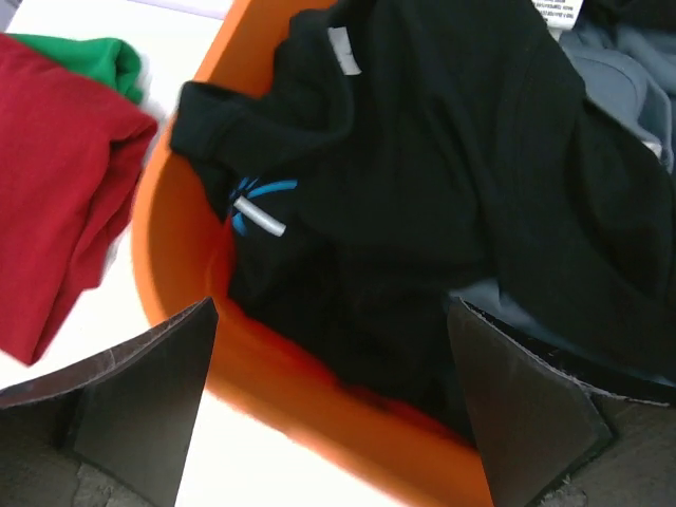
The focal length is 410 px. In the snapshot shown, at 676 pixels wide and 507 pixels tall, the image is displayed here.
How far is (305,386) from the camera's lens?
7.57 inches

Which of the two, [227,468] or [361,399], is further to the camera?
[227,468]

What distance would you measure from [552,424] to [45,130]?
15.49 inches

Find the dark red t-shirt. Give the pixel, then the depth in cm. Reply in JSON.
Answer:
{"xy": [54, 180], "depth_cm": 32.6}

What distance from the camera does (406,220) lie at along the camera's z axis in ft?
0.560

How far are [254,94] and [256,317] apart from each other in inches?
4.29

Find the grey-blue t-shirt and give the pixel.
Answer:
[623,75]

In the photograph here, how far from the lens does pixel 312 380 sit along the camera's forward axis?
203mm

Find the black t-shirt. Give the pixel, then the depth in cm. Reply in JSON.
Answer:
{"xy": [423, 158], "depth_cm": 17.2}

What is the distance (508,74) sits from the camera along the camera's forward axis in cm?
16.5

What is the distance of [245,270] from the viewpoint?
0.196 metres

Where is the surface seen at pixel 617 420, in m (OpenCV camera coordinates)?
(0.042, 0.025, 0.061)

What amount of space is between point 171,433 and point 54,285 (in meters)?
0.299

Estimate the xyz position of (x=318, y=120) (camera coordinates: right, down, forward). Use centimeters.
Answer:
(-0.7, -5.6, 17.4)

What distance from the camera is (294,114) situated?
0.174 m

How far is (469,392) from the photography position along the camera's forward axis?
12.7 centimetres

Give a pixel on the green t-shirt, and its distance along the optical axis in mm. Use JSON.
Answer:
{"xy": [89, 54], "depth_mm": 359}

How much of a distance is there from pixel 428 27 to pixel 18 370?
413 mm

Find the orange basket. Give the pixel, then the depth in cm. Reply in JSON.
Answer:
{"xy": [174, 249], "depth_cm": 17.7}

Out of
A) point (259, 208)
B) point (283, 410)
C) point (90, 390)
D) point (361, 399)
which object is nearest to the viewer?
point (90, 390)

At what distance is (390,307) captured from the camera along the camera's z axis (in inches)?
7.51

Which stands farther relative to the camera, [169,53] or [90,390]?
[169,53]
